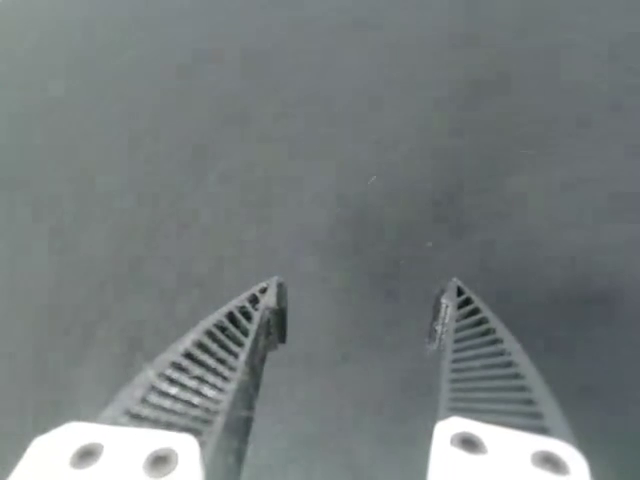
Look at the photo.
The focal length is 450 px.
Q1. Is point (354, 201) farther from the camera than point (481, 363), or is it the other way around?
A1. Seen from the camera, of point (354, 201) and point (481, 363) the further one is point (354, 201).

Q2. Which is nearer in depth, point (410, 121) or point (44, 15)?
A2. Of point (410, 121) and point (44, 15), the lower depth value goes to point (410, 121).

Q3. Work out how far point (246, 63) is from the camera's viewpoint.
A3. Point (246, 63) sits 0.239 m from the camera.

